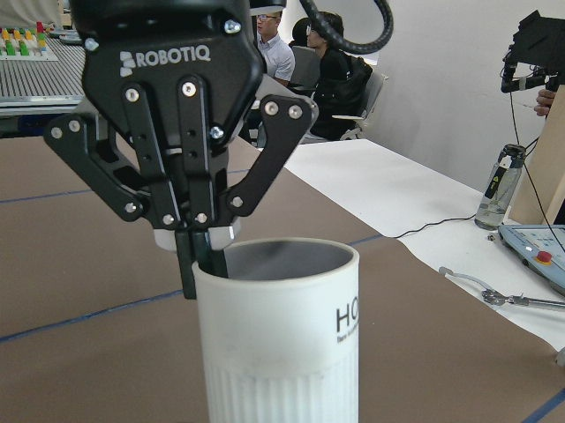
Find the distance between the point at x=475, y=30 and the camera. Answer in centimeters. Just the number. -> 249.4
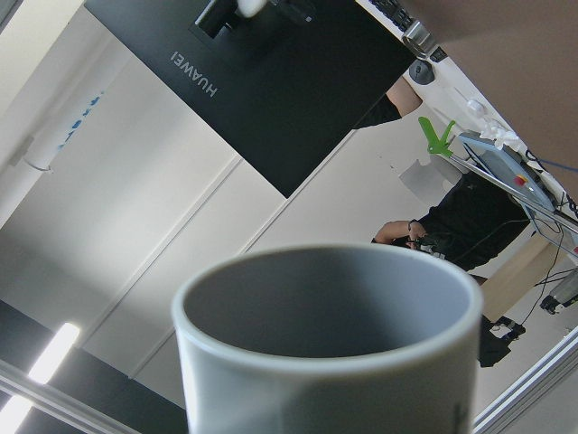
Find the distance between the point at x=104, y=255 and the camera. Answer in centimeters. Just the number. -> 271.5
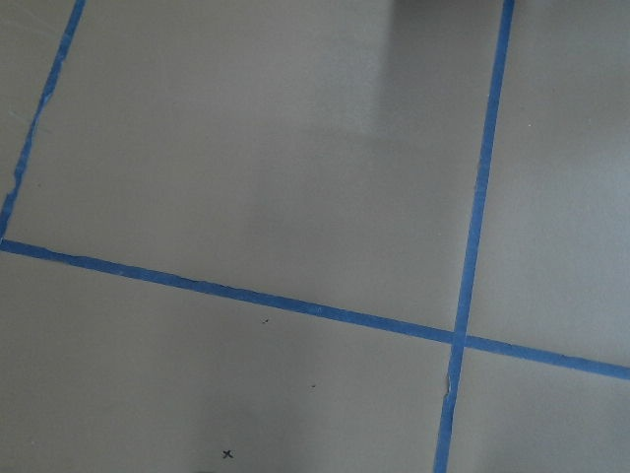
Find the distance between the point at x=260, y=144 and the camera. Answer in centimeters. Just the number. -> 40.4
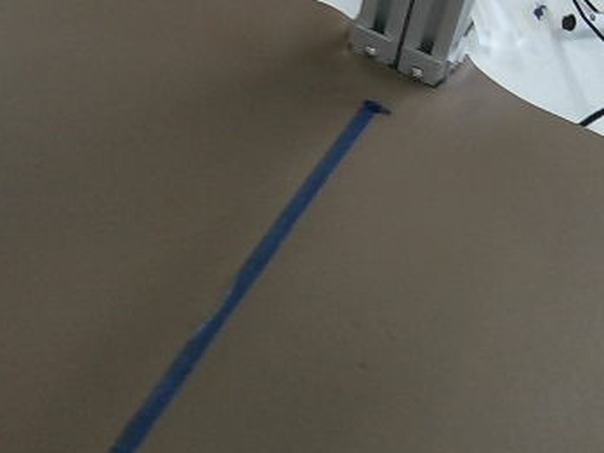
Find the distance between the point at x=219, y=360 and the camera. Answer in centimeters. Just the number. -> 38.6
